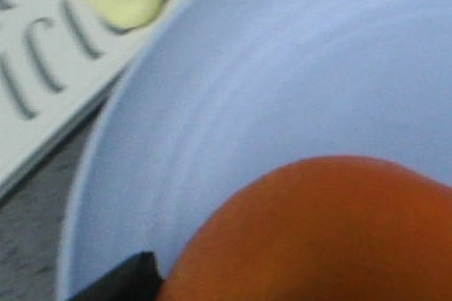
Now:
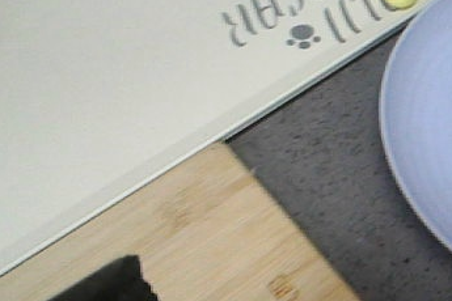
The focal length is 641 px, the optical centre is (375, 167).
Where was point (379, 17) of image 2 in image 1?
[98, 52]
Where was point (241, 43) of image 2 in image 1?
out of view
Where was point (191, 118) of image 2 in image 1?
out of view
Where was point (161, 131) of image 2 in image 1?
out of view
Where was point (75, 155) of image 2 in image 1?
out of view
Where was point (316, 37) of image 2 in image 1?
out of view
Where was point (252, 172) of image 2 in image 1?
out of view
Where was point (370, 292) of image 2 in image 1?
out of view
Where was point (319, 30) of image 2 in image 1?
out of view
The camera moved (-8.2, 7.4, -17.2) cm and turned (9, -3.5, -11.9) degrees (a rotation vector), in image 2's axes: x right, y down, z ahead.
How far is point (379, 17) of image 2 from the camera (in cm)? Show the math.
Same point in image 1: (98, 52)
Lens distortion: small
Corrected for the turn = (98, 52) rotated by (-9, 3.5, 11.9) degrees = (166, 107)
Parallax in x = 166 - 379 = -213 px
Pixels from centre = 166 - 375 = -209 px
Depth = (focal length × move right - pixels from centre × move ahead) / parallax = (641 × (-8.2) - (-209) × (-17.2)) / (-213) = (-5256.2 - 3594.8) / (-213) = -8851 / (-213) = 41.6 cm
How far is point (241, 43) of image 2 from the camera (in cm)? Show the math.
Same point in image 1: out of view, so can't triangulate
Depth ≈ 40.5 cm
